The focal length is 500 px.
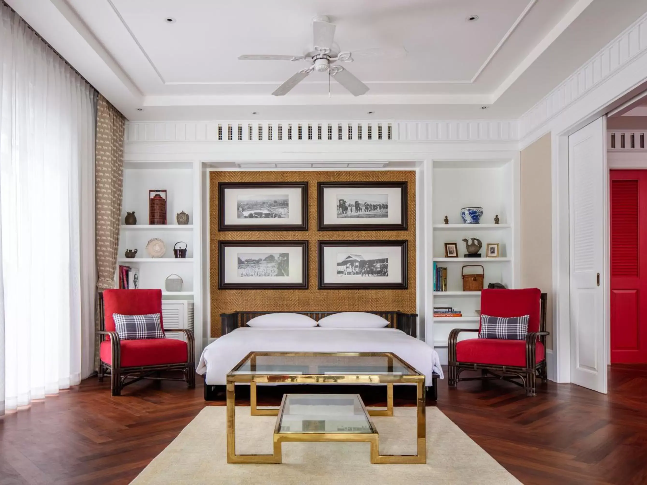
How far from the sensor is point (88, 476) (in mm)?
2390

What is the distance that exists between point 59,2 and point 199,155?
2.45 meters

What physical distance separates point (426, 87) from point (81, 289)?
12.7 ft

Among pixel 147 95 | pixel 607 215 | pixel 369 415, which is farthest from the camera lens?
pixel 147 95

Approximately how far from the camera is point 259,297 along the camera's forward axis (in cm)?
585

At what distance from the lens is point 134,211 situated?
591cm

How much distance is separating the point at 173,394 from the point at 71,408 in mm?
791

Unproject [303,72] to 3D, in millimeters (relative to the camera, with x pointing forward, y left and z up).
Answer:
(3711, 151, 1268)

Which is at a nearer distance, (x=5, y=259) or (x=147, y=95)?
(x=5, y=259)

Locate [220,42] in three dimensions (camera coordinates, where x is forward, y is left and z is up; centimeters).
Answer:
(397, 82, 160)

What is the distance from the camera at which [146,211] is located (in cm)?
592

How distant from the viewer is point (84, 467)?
250 centimetres

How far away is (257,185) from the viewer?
19.4 feet

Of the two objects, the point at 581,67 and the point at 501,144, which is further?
the point at 501,144

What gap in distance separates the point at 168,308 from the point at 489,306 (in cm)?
340

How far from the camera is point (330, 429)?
2.56 meters

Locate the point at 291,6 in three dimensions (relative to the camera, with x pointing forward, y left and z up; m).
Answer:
(3.43, 0.22, 1.63)

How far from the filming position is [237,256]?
588 cm

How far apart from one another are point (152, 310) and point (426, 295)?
293cm

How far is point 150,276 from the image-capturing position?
5.89 metres

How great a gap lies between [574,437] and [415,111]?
3.54m

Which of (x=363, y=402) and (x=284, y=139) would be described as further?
(x=284, y=139)

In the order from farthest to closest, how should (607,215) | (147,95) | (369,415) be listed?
(147,95) → (607,215) → (369,415)
